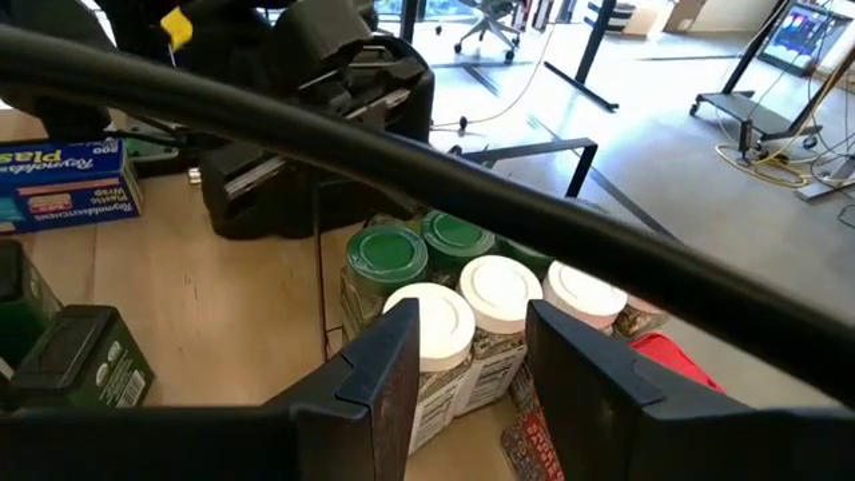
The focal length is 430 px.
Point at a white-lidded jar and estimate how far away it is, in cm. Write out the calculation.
Position in the image: (577, 293)
Opposite edges: (547, 278), (617, 313)
Apparent span = sqrt((617 - 547)^2 + (313 - 278)^2) = 78 px
True span: about 4.0 cm
Distance = focal length * true span / apparent span = 430 * 4.0 / 78 = 22.1 cm
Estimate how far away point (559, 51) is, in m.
3.49
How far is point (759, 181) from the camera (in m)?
2.42
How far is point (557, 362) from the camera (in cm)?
8.4
